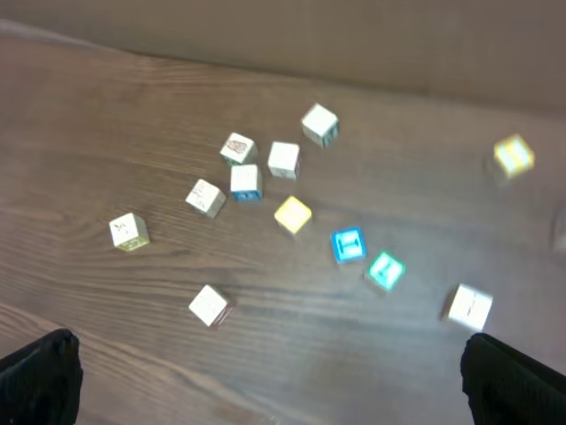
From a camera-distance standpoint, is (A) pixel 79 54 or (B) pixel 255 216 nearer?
(B) pixel 255 216

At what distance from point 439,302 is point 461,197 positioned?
0.117 meters

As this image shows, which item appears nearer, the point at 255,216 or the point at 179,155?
the point at 255,216

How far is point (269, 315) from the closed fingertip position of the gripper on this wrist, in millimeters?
320

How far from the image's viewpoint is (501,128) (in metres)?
0.433

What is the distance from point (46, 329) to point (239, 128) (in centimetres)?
33.3

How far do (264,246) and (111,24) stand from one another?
39.8 centimetres

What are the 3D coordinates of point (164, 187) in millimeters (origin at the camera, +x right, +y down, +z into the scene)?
(-149, -32, 479)

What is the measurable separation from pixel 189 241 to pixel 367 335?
0.223 m

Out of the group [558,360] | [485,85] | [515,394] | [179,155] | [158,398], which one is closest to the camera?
[515,394]

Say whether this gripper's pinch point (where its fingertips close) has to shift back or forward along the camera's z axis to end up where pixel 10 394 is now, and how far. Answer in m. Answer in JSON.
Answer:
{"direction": "back", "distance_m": 0.025}

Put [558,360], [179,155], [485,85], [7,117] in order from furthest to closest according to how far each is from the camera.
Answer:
1. [7,117]
2. [179,155]
3. [485,85]
4. [558,360]

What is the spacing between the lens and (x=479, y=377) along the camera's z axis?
8.8 centimetres

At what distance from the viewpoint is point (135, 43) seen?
0.565 m

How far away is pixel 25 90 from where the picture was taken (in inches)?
22.62

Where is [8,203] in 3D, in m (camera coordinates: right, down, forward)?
(-0.371, -0.012, 0.509)

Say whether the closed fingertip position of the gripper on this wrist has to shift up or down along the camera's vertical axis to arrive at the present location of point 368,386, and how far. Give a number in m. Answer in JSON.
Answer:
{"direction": "down", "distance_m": 0.133}

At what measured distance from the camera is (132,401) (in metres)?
0.399

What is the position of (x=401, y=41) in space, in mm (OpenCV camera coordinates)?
(125, -181, 404)

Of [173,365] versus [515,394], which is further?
[173,365]

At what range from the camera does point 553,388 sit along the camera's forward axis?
6.6 centimetres

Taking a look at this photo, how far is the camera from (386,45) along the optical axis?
413mm

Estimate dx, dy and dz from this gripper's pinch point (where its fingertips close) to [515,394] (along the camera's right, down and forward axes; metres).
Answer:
(0.047, 0.001, -0.020)

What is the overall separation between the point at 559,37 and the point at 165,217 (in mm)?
441

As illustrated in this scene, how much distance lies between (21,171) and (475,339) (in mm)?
601

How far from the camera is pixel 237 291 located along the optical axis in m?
0.420

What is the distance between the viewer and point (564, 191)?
1.311ft
